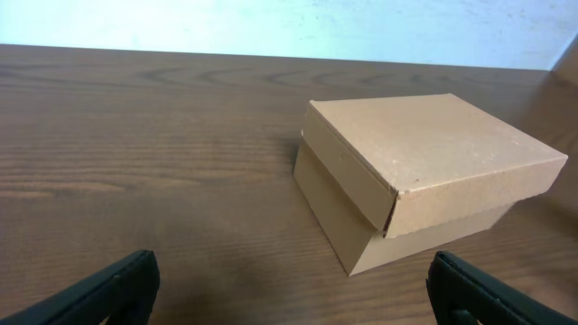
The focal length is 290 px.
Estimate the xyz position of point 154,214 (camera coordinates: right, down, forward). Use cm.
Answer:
(-12.8, 4.8, 27.4)

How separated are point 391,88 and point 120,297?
0.595m

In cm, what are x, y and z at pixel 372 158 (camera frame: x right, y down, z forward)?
(5.8, -0.4, 21.0)

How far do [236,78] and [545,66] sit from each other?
90.2 centimetres

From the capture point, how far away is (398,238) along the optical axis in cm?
25.3

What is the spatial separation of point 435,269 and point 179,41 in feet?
1.912

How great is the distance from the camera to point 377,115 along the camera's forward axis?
10.71 inches

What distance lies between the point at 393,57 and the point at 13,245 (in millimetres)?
722

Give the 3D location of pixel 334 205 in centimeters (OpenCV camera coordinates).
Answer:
(3.8, 3.7, 26.1)

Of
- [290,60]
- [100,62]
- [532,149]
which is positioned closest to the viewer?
[532,149]

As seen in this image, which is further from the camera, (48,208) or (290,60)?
(290,60)

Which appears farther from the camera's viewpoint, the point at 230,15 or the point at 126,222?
the point at 230,15

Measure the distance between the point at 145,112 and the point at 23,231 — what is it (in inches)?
7.79

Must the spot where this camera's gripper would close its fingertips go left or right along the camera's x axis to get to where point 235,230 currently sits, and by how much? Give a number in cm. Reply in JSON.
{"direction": "left", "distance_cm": 5.2}

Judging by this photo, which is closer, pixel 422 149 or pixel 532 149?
pixel 422 149

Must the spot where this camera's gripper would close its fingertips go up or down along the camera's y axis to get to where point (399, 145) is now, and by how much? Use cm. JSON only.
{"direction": "up", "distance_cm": 4.7}

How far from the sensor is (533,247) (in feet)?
1.056

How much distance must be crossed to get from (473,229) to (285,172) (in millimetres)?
217

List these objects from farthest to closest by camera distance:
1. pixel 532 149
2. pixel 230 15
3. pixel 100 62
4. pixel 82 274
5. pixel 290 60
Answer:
pixel 290 60
pixel 230 15
pixel 100 62
pixel 532 149
pixel 82 274

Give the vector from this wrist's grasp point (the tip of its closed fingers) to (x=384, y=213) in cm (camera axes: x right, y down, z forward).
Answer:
(6.3, 0.0, 10.0)

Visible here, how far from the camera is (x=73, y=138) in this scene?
333 millimetres

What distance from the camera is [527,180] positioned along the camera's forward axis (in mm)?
245

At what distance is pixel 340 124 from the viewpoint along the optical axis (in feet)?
0.811

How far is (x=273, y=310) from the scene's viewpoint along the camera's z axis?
0.747ft

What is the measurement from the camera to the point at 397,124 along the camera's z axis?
0.261 m

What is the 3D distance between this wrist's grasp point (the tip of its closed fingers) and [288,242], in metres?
0.185

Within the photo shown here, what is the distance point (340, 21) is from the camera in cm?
60.1
